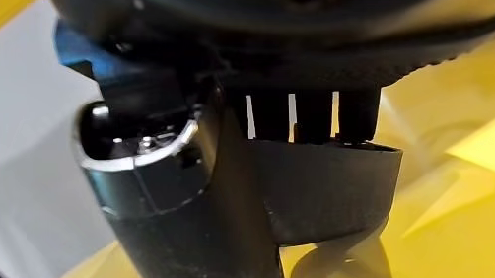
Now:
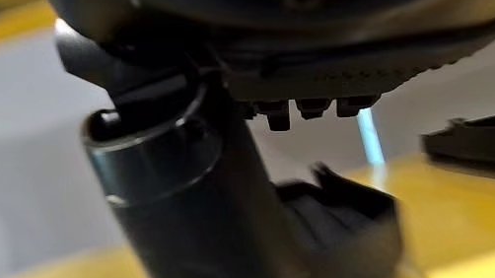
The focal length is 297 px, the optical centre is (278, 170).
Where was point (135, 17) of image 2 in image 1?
on the gripper
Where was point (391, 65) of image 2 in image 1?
on the gripper
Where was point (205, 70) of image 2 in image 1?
on the gripper
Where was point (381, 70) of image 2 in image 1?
on the gripper
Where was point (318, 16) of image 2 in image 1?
on the gripper
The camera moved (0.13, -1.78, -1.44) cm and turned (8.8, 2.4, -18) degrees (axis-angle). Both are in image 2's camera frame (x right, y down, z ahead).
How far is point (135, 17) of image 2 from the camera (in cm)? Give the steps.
Match in image 1: it moves with the camera, so can't triangulate
Depth by eye ~ 5.3 cm
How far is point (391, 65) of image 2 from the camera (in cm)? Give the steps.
Match in image 1: it moves with the camera, so can't triangulate
Depth by eye ~ 6.2 cm
